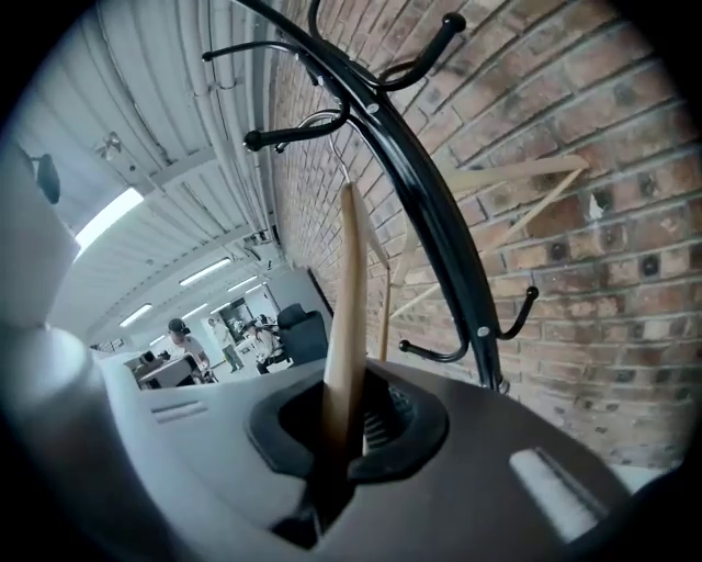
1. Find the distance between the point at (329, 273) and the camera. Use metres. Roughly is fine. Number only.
1.34
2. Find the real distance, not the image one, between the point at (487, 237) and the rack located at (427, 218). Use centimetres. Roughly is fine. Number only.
23
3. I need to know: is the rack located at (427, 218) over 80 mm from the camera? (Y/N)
Y.
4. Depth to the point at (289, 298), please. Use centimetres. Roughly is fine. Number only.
183
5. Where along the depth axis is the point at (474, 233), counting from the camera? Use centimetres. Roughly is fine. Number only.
29
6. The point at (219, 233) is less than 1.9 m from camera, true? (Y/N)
N.
